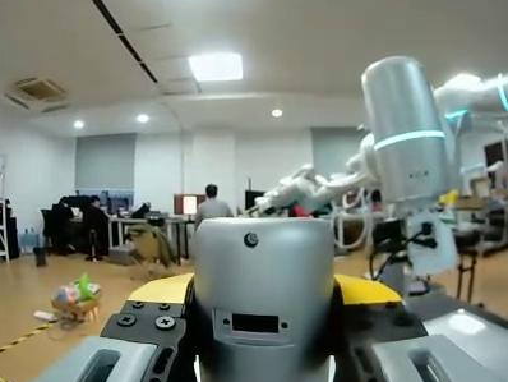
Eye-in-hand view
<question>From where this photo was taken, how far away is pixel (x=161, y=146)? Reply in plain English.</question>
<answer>The depth at pixel (x=161, y=146) is 4.87 m.</answer>
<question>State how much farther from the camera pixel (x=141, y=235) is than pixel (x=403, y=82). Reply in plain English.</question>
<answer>In this image, pixel (x=141, y=235) is behind pixel (x=403, y=82) by roughly 2.99 m.</answer>
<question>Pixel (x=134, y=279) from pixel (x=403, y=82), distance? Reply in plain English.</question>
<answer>Pixel (x=134, y=279) and pixel (x=403, y=82) are 3.77 m apart.</answer>
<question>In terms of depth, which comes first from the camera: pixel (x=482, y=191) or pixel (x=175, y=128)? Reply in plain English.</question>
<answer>Of pixel (x=482, y=191) and pixel (x=175, y=128), nearest the camera position is pixel (x=482, y=191).</answer>
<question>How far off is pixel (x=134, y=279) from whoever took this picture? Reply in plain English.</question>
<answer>In this image, the depth of pixel (x=134, y=279) is roughly 3.30 m.</answer>
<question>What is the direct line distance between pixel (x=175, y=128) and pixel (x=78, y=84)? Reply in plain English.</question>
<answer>Between pixel (x=175, y=128) and pixel (x=78, y=84), the distance is 2.15 m.</answer>
